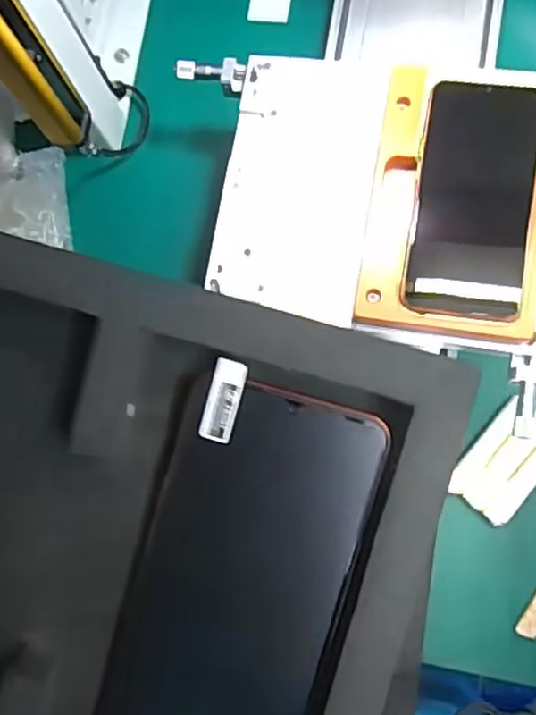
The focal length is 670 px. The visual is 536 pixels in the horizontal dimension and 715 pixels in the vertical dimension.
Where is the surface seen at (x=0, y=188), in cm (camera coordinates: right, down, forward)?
(-23.6, -14.9, 58.2)

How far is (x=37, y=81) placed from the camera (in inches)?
16.53

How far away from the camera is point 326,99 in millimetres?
497

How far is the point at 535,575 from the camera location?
529 millimetres

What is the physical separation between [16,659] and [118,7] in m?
0.590

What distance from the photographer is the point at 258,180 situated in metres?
0.493

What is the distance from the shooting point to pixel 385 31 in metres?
0.530

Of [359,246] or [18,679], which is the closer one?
[18,679]

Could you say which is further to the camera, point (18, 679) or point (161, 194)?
point (161, 194)

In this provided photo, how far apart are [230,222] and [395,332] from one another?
14.3 centimetres

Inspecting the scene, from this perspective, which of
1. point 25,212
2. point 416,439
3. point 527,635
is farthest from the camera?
point 25,212

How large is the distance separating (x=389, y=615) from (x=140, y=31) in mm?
599

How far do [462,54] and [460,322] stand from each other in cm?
22.0

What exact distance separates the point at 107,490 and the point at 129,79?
0.498m

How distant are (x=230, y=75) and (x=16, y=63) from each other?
0.166m

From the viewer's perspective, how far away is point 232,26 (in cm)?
63.0

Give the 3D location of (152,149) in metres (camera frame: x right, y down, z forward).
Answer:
(-0.108, -0.193, 0.622)

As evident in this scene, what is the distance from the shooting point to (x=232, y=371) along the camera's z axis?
9.56 inches

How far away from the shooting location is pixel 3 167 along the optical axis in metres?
0.591

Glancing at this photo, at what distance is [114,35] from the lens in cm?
63.0

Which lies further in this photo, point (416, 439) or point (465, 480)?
point (465, 480)

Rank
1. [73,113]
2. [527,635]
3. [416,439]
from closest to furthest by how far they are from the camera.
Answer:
1. [416,439]
2. [73,113]
3. [527,635]

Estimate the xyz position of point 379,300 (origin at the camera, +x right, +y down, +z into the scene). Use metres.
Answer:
(0.073, -0.037, 0.447)
